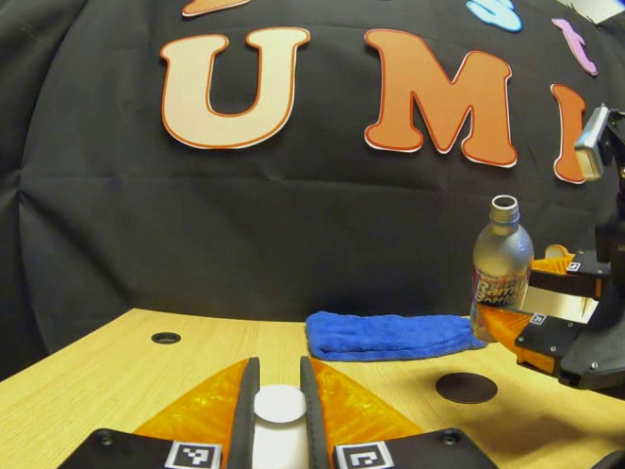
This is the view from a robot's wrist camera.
Input: Estimate depth: the wooden table located at 84,391. No need to be exact.
Output: ~258 millimeters
Input: Depth to the bottle located at 501,263, please. No need to be exact.
Output: ~251 millimeters
Input: Depth estimate for the folded blue cloth located at 390,336, please. No need to be exact.
Output: ~519 millimeters
